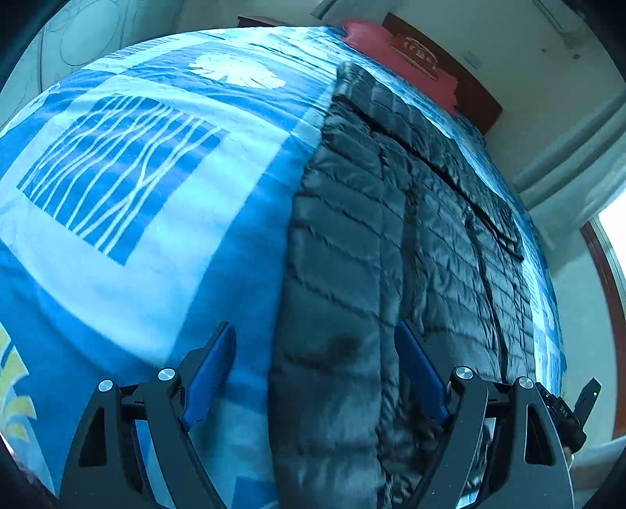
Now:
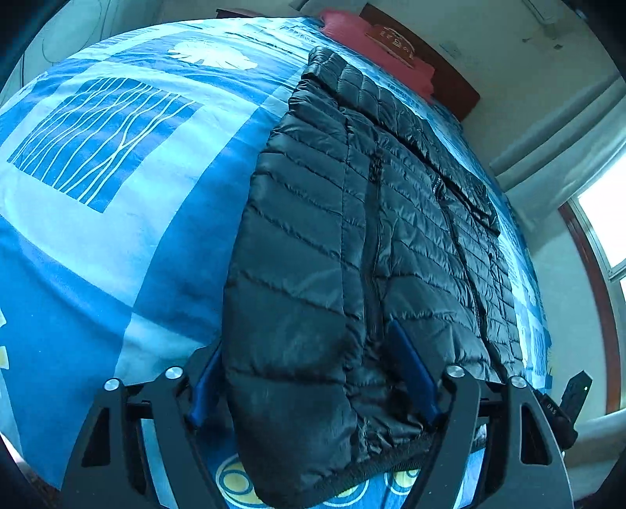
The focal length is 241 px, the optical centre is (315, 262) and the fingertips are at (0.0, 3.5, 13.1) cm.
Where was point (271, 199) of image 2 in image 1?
[310, 259]
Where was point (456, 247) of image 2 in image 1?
[484, 283]
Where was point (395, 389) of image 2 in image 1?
[420, 447]
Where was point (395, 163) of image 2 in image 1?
[429, 197]
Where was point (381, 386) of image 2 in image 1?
[408, 445]
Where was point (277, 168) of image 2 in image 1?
[315, 217]
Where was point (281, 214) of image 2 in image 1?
[320, 278]
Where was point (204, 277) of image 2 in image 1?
[240, 342]
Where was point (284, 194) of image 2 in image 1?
[323, 250]
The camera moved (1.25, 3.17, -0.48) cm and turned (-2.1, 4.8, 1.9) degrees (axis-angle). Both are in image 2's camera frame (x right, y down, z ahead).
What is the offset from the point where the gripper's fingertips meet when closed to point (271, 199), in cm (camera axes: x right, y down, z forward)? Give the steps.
Same point in image 1: (310, 259)
Lens distortion: small
Without the rotation = (310, 259) rotated by (2.1, -4.8, -1.9) degrees = (289, 251)
Disparity in y = 251 - 199 = 52 px
Pixels from centre = 251 - 262 = -11 px
Depth = (focal length * move down - pixels from centre * move ahead) / disparity = (241 * 3.17 - (-11) * (-0.48)) / 52 = (763.97 - 5.28) / 52 = 758.69 / 52 = 14.6 cm
Right of the camera ~ -2.8 cm
Down from the camera ~ -4.0 cm
From the fingertips = (right, down, depth) - fingertips = (-2.8, -4.0, 14.6) - (0.0, 3.5, 13.1) = (-2.8, -7.5, 1.5) cm
Between the fingers? no
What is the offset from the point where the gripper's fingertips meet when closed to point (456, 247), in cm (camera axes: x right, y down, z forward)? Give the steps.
Same point in image 1: (484, 283)
Lens distortion: too large to triangulate
Depth ~ 28.4 cm
Right of the camera ~ 19.0 cm
Down from the camera ~ -2.1 cm
From the fingertips = (right, down, depth) - fingertips = (19.0, -2.1, 28.4) - (0.0, 3.5, 13.1) = (19.0, -5.6, 15.3) cm
Between the fingers? no
